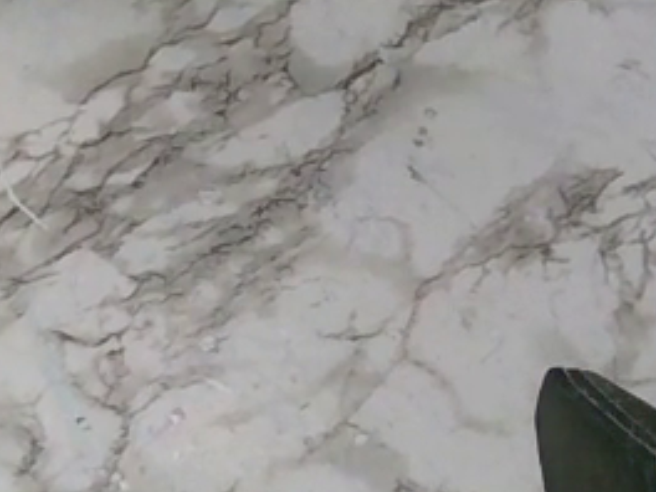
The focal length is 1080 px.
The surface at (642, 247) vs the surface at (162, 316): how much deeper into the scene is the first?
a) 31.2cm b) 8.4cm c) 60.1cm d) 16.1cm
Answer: b) 8.4cm
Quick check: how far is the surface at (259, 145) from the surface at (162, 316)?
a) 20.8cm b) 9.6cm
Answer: b) 9.6cm
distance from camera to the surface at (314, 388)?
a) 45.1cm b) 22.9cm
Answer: a) 45.1cm
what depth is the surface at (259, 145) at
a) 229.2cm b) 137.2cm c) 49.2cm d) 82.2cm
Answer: c) 49.2cm
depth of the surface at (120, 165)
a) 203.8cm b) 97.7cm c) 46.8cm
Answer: c) 46.8cm
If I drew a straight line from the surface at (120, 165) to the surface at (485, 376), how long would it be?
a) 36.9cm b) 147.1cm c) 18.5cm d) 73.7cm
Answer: c) 18.5cm
